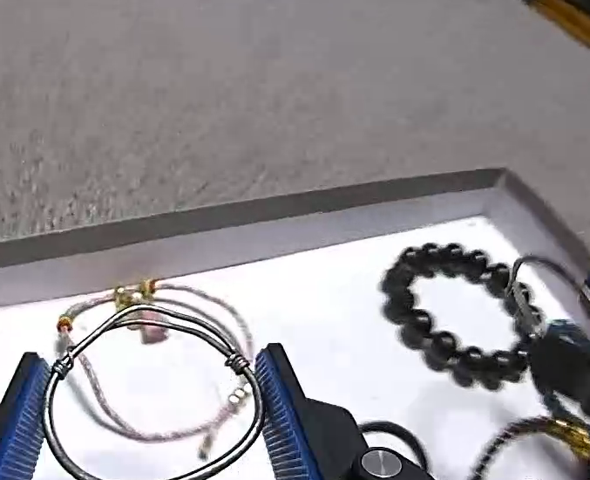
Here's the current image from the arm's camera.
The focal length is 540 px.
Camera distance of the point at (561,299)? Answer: 28.0 cm
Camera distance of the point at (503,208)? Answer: 31.0 cm
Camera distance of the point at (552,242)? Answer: 28.4 cm
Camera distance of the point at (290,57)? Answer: 43.1 cm
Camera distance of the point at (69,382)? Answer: 18.0 cm
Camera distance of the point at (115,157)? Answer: 28.2 cm
